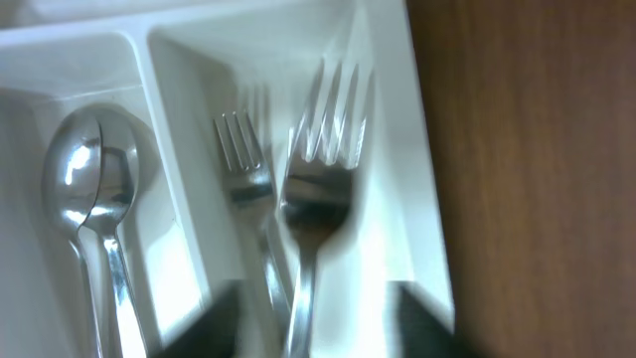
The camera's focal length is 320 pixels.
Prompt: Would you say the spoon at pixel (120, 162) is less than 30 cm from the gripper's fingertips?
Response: Yes.

